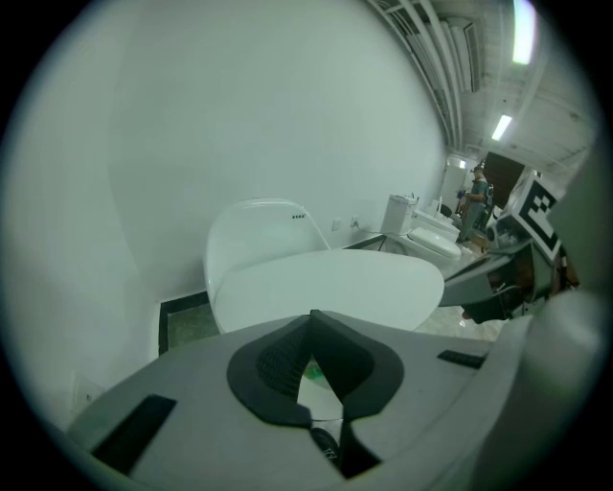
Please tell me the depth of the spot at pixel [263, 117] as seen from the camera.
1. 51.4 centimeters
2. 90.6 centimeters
1.
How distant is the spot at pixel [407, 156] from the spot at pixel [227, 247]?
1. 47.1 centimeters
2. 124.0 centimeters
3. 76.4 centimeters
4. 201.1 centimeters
4.
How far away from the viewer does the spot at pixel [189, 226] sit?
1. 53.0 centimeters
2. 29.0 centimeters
1.
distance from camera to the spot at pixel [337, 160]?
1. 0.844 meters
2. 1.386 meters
1.
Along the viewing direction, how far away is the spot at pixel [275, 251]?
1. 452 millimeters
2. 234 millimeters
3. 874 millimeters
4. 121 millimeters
1.
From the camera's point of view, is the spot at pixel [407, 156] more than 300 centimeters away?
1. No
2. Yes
1.
